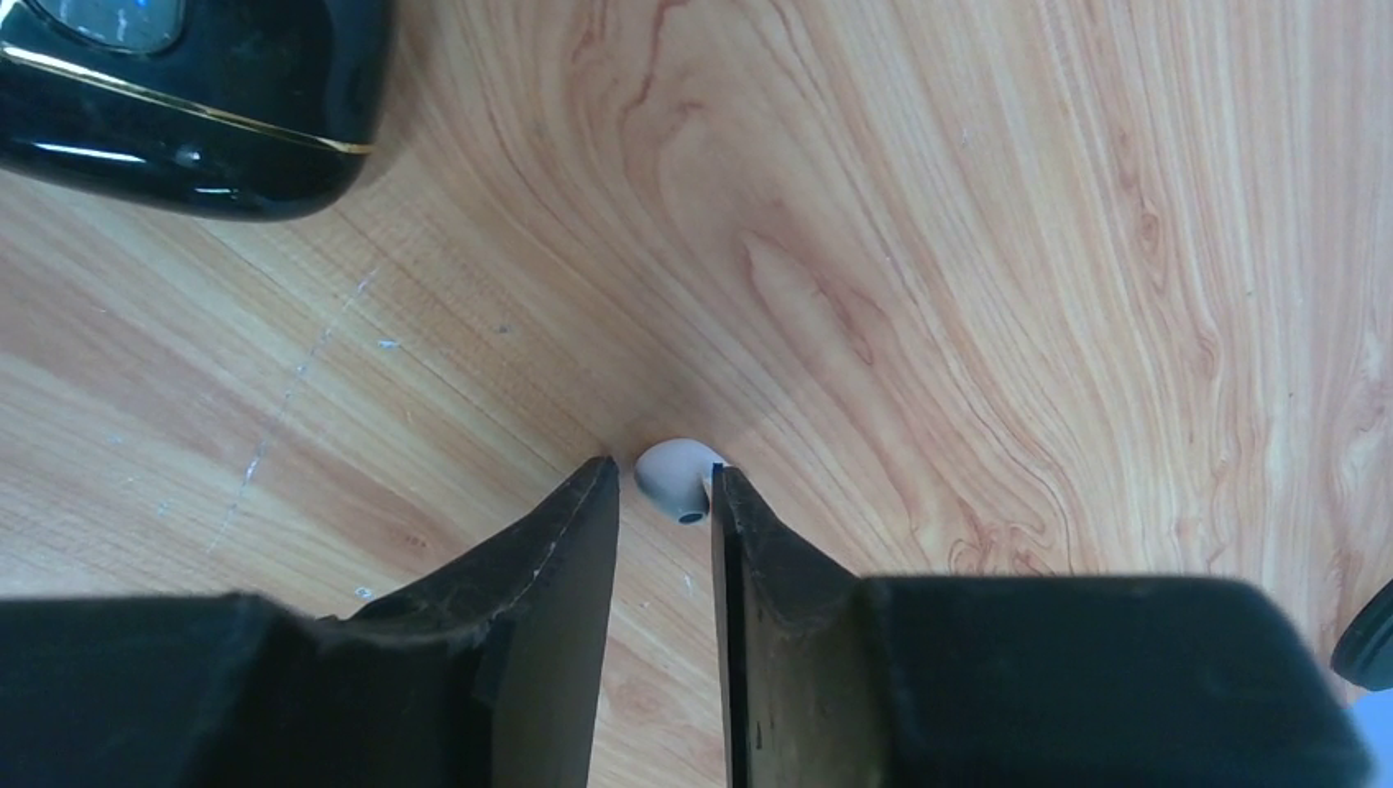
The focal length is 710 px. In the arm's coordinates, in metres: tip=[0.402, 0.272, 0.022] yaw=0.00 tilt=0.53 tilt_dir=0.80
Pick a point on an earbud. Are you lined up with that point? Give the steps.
Earbud: pixel (674, 467)
Going straight down, the gripper lands at: (658, 470)
Error right in the picture ≈ 0.004 m
Error up in the picture ≈ 0.000 m
Picture right, in the arm's axes = (cos(yaw), sin(yaw)) = (cos(0.00), sin(0.00)) = (1.000, 0.000)
Picture up, in the arm's axes = (-sin(yaw), cos(yaw)) = (0.000, 1.000)
Move = error right × picture right + error up × picture up = 0.004 × (1.000, 0.000) + 0.000 × (0.000, 1.000) = (0.004, 0.000) m
Goal = tip + move = (0.402, 0.272) + (0.004, 0.000) = (0.406, 0.272) m
Length of the move = √(0.004² + 0.000²) = 0.004 m
Lined up (within 0.02 m)? 0.004 < 0.02, so yes
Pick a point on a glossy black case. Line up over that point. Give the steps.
Glossy black case: pixel (219, 127)
Going straight down, the gripper lands at: (658, 470)
Error right in the picture ≈ -0.057 m
Error up in the picture ≈ 0.076 m
Picture right, in the arm's axes = (cos(yaw), sin(yaw)) = (cos(0.00), sin(0.00)) = (1.000, 0.000)
Picture up, in the arm's axes = (-sin(yaw), cos(yaw)) = (0.000, 1.000)
Move = error right × picture right + error up × picture up = -0.057 × (1.000, 0.000) + 0.076 × (0.000, 1.000) = (-0.057, 0.076) m
Goal = tip + move = (0.402, 0.272) + (-0.057, 0.076) = (0.345, 0.348) m
Length of the move = √((-0.057)² + 0.076²) = 0.095 m
Lined up already (within 0.02 m)? 0.095 ≥ 0.02, so no
